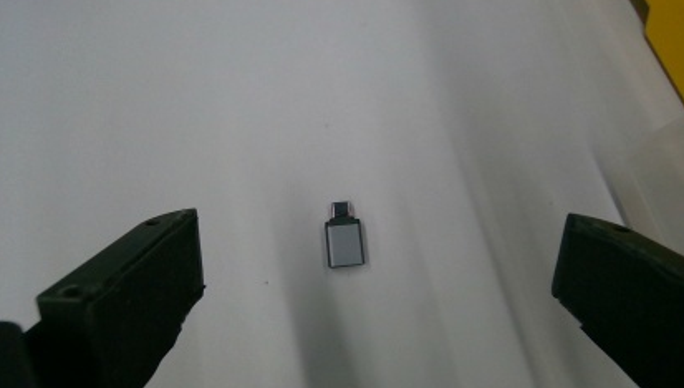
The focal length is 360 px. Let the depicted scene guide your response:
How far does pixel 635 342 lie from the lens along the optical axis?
0.070 meters

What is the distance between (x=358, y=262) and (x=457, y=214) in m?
0.048

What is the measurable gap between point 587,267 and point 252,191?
121 mm

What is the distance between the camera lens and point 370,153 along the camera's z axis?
0.529ft

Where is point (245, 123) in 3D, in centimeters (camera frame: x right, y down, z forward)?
(-4.4, -3.2, 16.4)

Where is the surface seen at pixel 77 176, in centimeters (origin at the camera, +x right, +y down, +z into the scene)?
(-11.5, -0.8, 15.5)

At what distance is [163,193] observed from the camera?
15.4 cm

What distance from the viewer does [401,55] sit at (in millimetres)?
176

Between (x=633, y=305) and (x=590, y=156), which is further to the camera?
(x=590, y=156)

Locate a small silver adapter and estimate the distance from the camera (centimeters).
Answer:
(345, 242), 14.5 centimeters

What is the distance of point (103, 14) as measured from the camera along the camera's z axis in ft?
0.586

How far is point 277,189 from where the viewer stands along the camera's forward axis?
6.13 inches

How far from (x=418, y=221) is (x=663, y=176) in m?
0.115

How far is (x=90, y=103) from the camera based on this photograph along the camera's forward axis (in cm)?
16.5

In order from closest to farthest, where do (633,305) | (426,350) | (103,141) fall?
(633,305) < (426,350) < (103,141)

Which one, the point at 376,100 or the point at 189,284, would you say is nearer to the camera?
the point at 189,284

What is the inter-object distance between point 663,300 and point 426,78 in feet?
0.436

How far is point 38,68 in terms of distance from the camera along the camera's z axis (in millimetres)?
169
